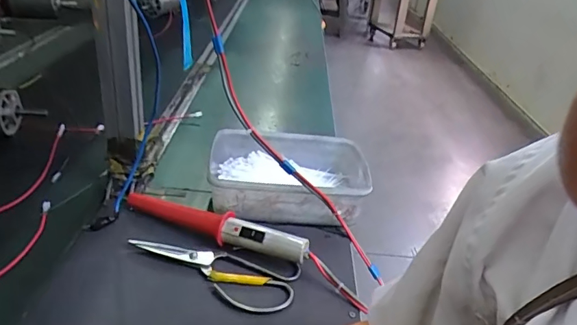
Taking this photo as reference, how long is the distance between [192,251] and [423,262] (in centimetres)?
31.3

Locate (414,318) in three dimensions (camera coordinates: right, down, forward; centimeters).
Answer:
(8.6, 10.7, 31.7)

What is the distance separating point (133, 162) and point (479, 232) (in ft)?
1.64

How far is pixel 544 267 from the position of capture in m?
0.22

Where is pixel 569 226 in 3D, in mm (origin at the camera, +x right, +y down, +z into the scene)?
(132, 30, 216)

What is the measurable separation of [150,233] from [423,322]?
371 millimetres

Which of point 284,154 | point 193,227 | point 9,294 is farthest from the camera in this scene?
point 284,154

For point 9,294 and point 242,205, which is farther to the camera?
point 242,205

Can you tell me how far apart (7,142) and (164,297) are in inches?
19.97

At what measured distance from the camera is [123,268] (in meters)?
0.53

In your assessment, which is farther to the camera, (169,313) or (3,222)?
(3,222)

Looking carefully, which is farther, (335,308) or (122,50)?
(122,50)

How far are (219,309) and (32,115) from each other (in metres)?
0.55

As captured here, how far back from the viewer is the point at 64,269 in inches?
20.44

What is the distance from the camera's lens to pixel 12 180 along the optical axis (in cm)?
81.7

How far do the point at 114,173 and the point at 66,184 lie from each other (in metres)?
0.10

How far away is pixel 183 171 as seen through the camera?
718 mm

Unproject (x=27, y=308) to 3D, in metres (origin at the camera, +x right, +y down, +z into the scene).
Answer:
(-0.266, 0.148, 0.469)

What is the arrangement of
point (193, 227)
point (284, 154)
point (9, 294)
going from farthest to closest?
1. point (284, 154)
2. point (193, 227)
3. point (9, 294)

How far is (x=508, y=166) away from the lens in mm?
262

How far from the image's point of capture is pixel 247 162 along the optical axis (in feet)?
2.35

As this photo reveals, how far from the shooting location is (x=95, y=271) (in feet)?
1.71

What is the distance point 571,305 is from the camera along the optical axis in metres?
0.20
